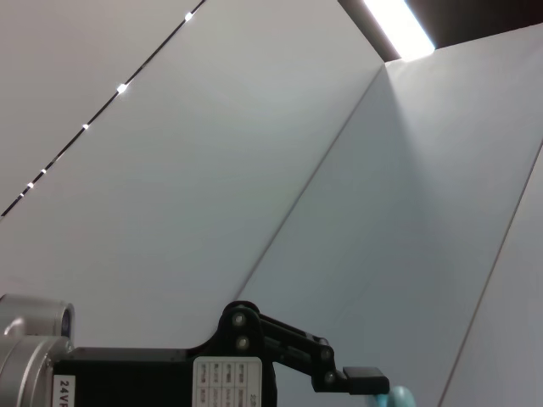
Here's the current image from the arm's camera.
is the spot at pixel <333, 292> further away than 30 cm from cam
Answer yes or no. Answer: yes
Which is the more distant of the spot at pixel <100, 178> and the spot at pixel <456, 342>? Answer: I'd go with the spot at pixel <100, 178>.
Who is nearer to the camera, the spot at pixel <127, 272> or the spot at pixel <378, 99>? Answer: Closer: the spot at pixel <127, 272>
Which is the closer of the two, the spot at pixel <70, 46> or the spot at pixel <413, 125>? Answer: Going with the spot at pixel <70, 46>.
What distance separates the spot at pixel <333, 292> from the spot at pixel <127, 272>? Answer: Roughly 29.9 cm in a straight line.
